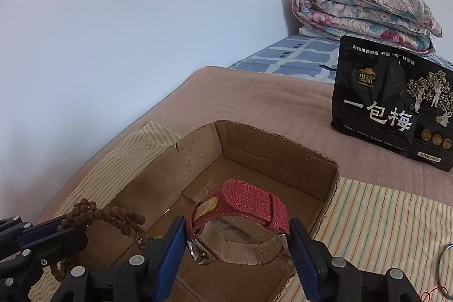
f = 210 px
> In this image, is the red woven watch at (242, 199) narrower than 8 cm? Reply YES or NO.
YES
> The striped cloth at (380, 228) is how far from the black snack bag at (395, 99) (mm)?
distance from the black snack bag at (395, 99) to the striped cloth at (380, 228) is roughly 180 mm
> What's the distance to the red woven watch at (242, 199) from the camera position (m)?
In this image, the depth of the red woven watch at (242, 199) is roughly 0.097 m.
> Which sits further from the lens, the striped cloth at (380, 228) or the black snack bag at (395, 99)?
Between the black snack bag at (395, 99) and the striped cloth at (380, 228), the one lying at greater depth is the black snack bag.
